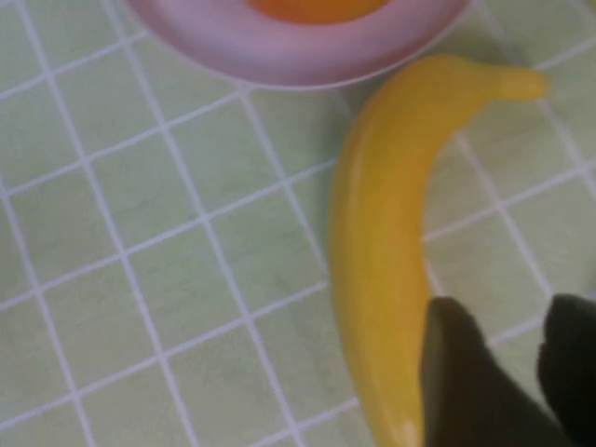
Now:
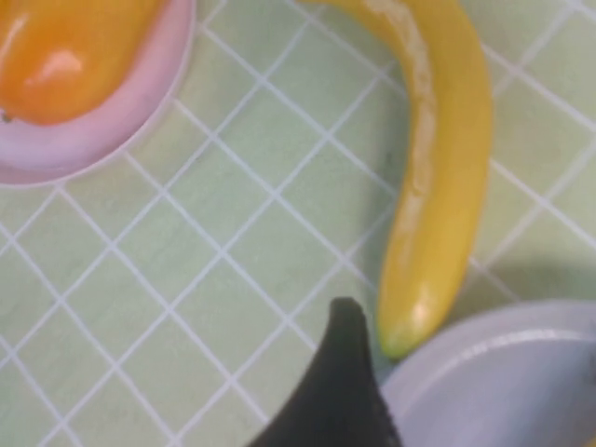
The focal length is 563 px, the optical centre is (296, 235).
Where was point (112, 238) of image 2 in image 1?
[284, 172]
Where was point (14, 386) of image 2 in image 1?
[110, 291]
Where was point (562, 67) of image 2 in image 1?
out of view
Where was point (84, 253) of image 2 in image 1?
[245, 176]
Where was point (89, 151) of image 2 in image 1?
[293, 66]
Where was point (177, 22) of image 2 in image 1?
out of view
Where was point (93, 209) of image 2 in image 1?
[273, 132]
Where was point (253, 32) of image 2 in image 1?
[529, 15]
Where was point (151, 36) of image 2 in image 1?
out of view
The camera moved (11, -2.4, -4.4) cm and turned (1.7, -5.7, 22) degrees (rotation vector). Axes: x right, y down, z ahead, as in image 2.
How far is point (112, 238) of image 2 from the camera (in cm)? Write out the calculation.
In image 1: (284, 172)
Lens distortion: small
Corrected for the turn = (284, 172) rotated by (-1.7, 5.7, -22) degrees = (319, 187)
Shift in x = 319 - 112 = 207 px
Pixels from centre = 319 - 296 = 23 px
Depth = (focal length * move right - pixels from centre * move ahead) / shift = (563 * 11 - 23 * (-4.4)) / 207 = (6193 - (-101.2)) / 207 = 6294.2 / 207 = 30.4 cm
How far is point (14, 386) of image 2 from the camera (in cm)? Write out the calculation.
In image 1: (110, 291)
Lens distortion: small
Corrected for the turn = (110, 291) rotated by (-1.7, 5.7, -22) degrees = (205, 360)
Shift in x = 205 - 14 = 191 px
Pixels from centre = 205 - 296 = -91 px
Depth = (focal length * move right - pixels from centre * move ahead) / shift = (563 * 11 - (-91) * (-4.4)) / 191 = (6193 - 400.4) / 191 = 5792.6 / 191 = 30.3 cm
